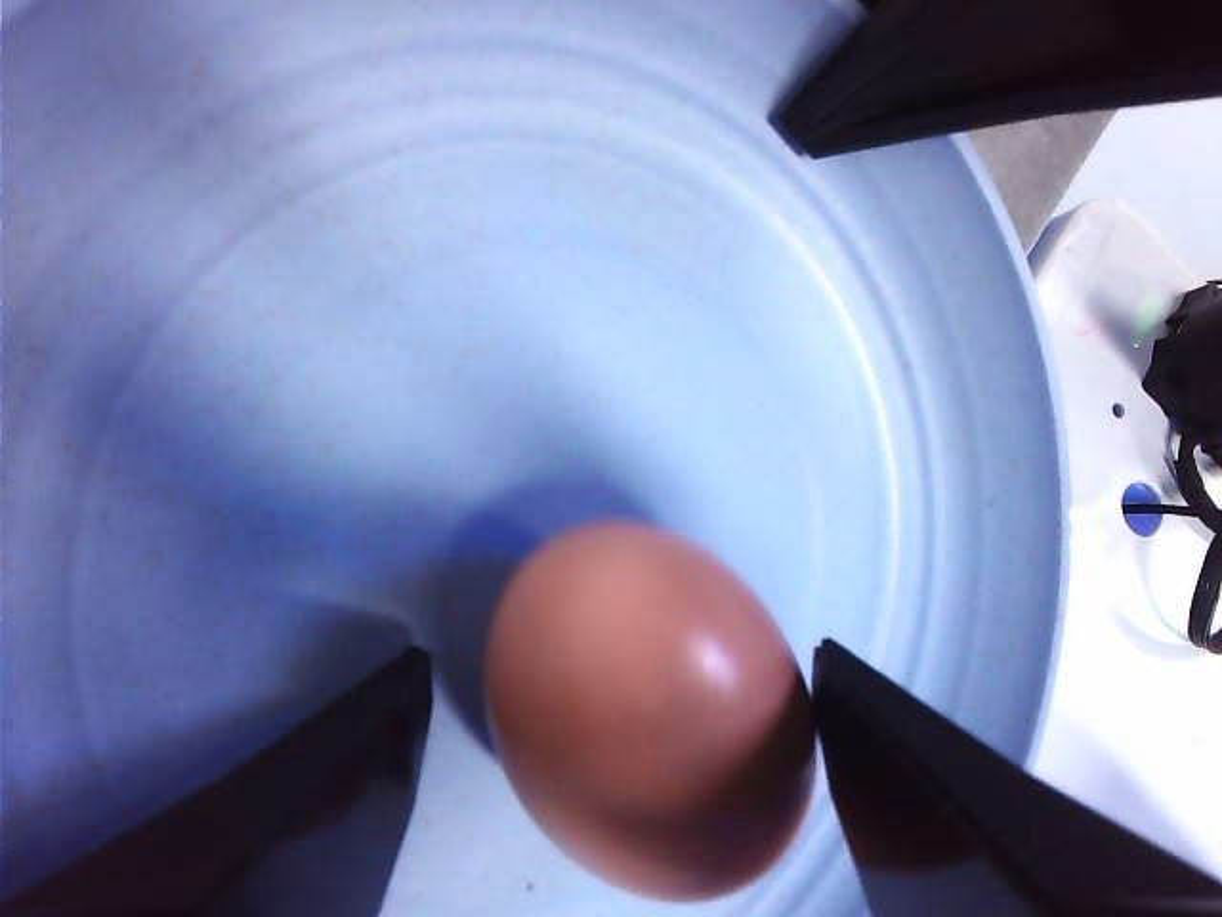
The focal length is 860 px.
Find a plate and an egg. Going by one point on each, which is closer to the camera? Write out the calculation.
Plate: at (392, 291), depth ≈ 13.5 cm
Egg: at (652, 721), depth ≈ 10.8 cm
Depths: 10.8 < 13.5
Closer to the camera: egg
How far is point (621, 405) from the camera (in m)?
0.154
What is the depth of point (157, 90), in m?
0.110
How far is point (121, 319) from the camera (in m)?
0.115
